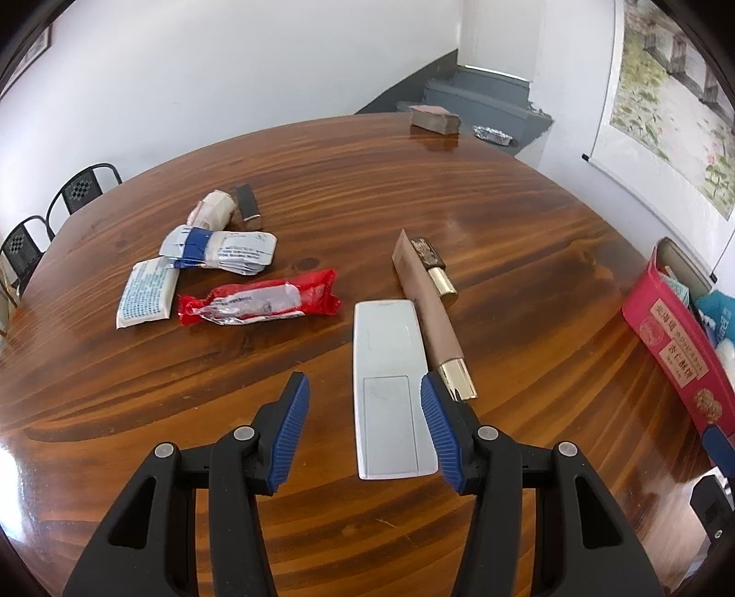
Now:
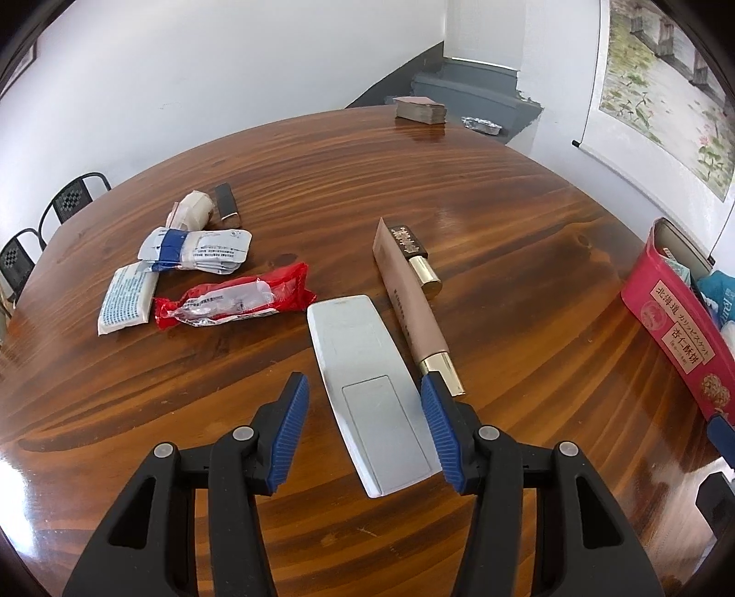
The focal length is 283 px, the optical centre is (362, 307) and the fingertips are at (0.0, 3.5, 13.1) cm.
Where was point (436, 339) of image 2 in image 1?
[452, 346]
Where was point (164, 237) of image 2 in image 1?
[188, 235]
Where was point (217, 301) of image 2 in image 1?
[246, 302]
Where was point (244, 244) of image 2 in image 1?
[269, 247]
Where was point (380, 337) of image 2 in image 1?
[411, 340]
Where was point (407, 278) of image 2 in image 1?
[426, 288]
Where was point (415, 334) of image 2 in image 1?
[433, 340]
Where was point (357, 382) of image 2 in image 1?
[378, 382]
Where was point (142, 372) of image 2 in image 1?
[163, 367]
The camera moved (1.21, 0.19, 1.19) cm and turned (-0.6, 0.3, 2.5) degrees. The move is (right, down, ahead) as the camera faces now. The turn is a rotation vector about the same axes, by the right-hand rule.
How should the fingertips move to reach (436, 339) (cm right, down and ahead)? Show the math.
Match in image 1: (452, 346)
Lens distortion: too large to triangulate
Depth ≈ 13.7 cm
Right of the camera = (x - centre x) × depth / focal length = (436 - 362) × 13.7 / 283 = 3.6 cm
Down from the camera = (y - centre y) × depth / focal length = (339 - 307) × 13.7 / 283 = 1.5 cm
From the fingertips = (right, down, depth) - fingertips = (3.6, 1.5, 13.7) - (0.0, 3.5, 13.1) = (3.6, -2.0, 0.6) cm
Between the fingers? maybe
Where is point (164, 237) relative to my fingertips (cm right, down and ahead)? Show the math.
Match in image 1: (188, 235)
Lens distortion: too large to triangulate
Depth ≈ 17.9 cm
Right of the camera ≈ -15.7 cm
Down from the camera ≈ -5.5 cm
From the fingertips = (right, down, depth) - fingertips = (-15.7, -5.5, 17.9) - (0.0, 3.5, 13.1) = (-15.7, -9.0, 4.8) cm
Between the fingers? no
